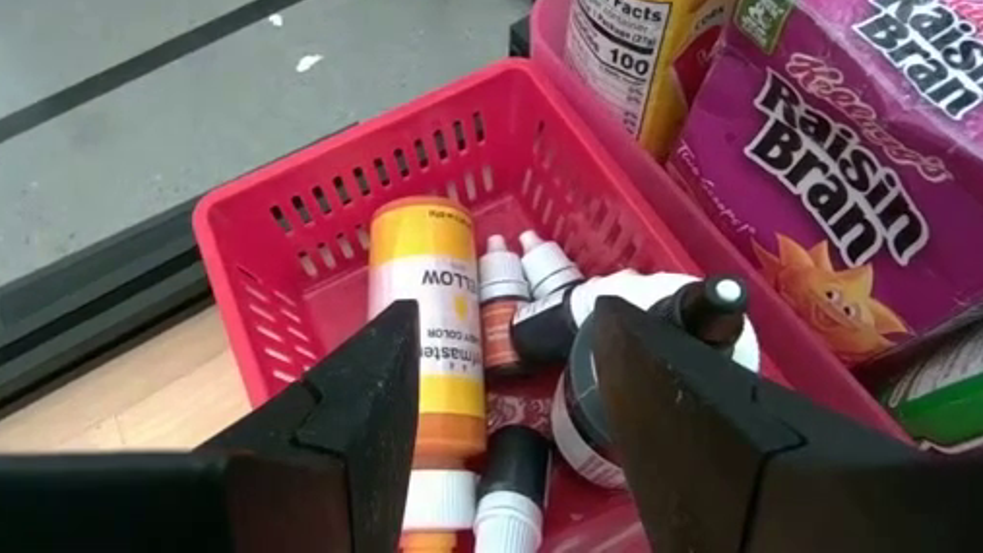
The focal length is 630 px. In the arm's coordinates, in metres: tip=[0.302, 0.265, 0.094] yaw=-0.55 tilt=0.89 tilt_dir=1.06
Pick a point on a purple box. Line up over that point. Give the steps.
Purple box: at (877, 107)
Where the gripper would land: (496, 419)
Offset right in the image ≈ 0.066 m
Offset up in the image ≈ 0.031 m
Image right, in the arm's axes = (cos(yaw), sin(yaw)) = (cos(-0.55), sin(-0.55)) = (0.853, -0.523)
Image up, in the arm's axes = (-sin(yaw), cos(yaw)) = (0.523, 0.853)
Move = offset right × image right + offset up × image up = 0.066 × (0.853, -0.523) + 0.031 × (0.523, 0.853) = (0.073, -0.008) m
New position = tip + move = (0.302, 0.265) + (0.073, -0.008) = (0.375, 0.257) m
Length of the move = √(0.073² + (-0.008)²) = 0.073 m
Already lined up (within 0.02 m)? 0.073 ≥ 0.02, so no
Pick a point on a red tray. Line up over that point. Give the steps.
Red tray: at (305, 243)
Where the gripper would land: (496, 419)
Offset right in the image ≈ -0.060 m
Offset up in the image ≈ 0.056 m
Image right, in the arm's axes = (cos(yaw), sin(yaw)) = (cos(-0.55), sin(-0.55)) = (0.853, -0.523)
Image up, in the arm's axes = (-sin(yaw), cos(yaw)) = (0.523, 0.853)
Move = offset right × image right + offset up × image up = -0.060 × (0.853, -0.523) + 0.056 × (0.523, 0.853) = (-0.022, 0.079) m
New position = tip + move = (0.302, 0.265) + (-0.022, 0.079) = (0.280, 0.344) m
Length of the move = √((-0.022)² + 0.079²) = 0.082 m
Already lined up (within 0.02 m)? 0.082 ≥ 0.02, so no
